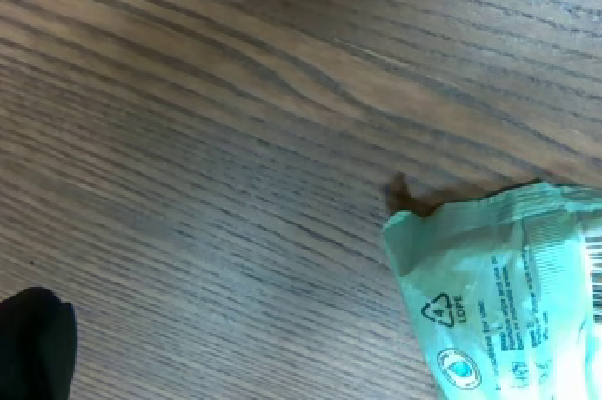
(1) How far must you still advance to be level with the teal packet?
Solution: 4.4 centimetres.
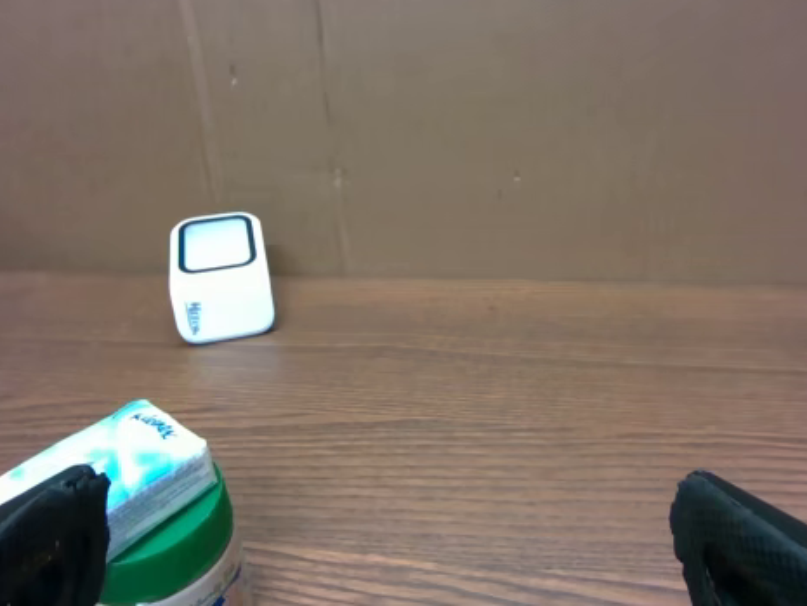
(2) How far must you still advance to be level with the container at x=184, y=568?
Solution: 8.5 centimetres.
